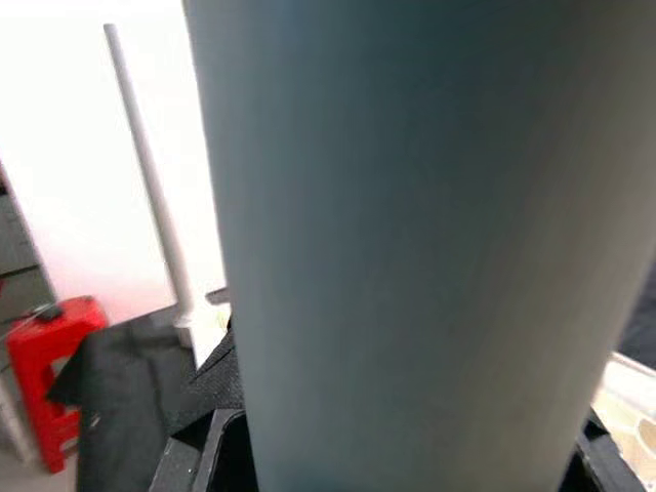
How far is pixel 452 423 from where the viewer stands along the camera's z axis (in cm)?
5.4

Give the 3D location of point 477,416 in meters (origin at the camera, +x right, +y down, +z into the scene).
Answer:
(0.019, 0.022, 0.053)

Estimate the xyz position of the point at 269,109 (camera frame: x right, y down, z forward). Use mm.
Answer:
(-6, -14, 43)

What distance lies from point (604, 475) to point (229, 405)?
57mm

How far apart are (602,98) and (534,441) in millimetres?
45

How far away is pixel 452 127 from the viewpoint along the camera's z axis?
40 millimetres

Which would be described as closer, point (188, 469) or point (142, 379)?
point (188, 469)

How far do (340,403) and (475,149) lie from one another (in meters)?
0.04

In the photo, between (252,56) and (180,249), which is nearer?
(252,56)

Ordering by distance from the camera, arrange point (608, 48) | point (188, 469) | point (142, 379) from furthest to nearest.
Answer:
1. point (142, 379)
2. point (188, 469)
3. point (608, 48)

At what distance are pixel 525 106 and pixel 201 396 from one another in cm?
6.5

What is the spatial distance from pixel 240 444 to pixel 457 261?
0.05 metres

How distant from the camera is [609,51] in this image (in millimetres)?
38

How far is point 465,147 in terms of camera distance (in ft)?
0.13

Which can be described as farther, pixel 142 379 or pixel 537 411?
pixel 142 379

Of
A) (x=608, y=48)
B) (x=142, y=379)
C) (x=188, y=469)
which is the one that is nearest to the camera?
(x=608, y=48)

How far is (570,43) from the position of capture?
0.04 meters

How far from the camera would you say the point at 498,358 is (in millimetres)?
50

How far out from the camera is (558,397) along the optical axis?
0.05 meters

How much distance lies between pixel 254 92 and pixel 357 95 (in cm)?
1.1

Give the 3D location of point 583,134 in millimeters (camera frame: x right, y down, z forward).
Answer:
(25, -10, 40)

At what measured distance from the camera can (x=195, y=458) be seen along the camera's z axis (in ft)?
0.20

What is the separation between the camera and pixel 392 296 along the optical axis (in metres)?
0.05
